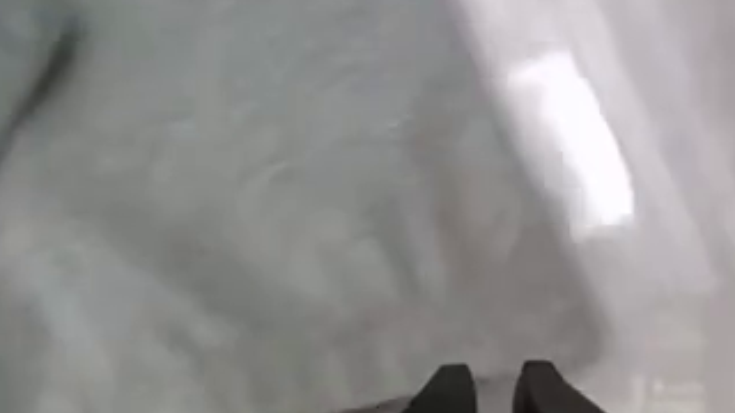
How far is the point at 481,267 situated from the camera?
0.17 meters

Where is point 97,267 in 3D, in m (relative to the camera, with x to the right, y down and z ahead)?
(-0.067, 0.016, 0.189)

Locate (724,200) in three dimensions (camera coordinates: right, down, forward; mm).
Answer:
(83, -1, 166)

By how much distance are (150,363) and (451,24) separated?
11.1 cm

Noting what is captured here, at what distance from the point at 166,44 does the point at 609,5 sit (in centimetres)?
10.7

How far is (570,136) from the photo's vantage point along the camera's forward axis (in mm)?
173

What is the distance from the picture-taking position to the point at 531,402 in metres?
0.09

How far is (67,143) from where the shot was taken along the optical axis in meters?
0.19

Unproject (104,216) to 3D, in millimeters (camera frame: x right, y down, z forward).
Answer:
(-65, 3, 190)

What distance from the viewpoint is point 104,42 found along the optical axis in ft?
0.63

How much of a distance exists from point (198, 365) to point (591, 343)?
3.76 inches

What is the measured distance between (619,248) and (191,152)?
0.11m

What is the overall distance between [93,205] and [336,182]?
2.43 inches

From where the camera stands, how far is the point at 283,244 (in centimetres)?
18.2

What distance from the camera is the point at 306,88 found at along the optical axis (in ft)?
0.60

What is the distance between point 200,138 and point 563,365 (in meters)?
0.10

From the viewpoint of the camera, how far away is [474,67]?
17.8cm

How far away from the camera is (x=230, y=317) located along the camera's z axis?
18.3 centimetres
